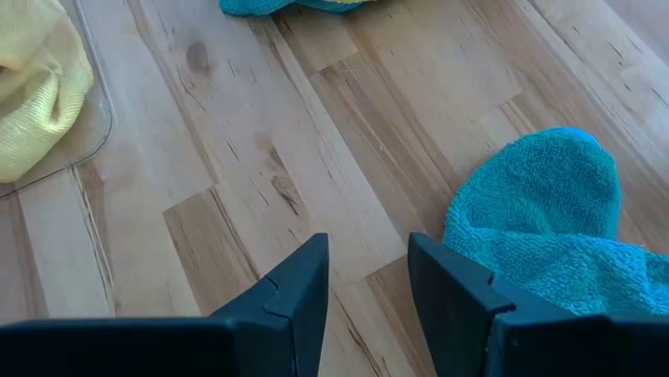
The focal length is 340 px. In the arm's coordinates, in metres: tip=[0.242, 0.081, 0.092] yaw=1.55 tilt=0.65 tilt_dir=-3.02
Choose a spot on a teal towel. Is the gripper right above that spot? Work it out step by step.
Teal towel: at (544, 230)
Where the gripper would land: (376, 266)
Offset right in the picture ≈ 0.103 m
Offset up in the picture ≈ 0.020 m
Picture right, in the arm's axes = (cos(yaw), sin(yaw)) = (cos(1.55), sin(1.55)) = (0.021, 1.000)
Picture up, in the arm's axes = (-sin(yaw), cos(yaw)) = (-1.000, 0.021)
Move = offset right × picture right + offset up × picture up = 0.103 × (0.021, 1.000) + 0.020 × (-1.000, 0.021) = (-0.018, 0.103) m
Target = tip + move = (0.242, 0.081) + (-0.018, 0.103) = (0.224, 0.184) m
Distance to move = √((-0.018)² + 0.103²) = 0.105 m
Lined up (within 0.02 m)? 0.105 ≥ 0.02, so no
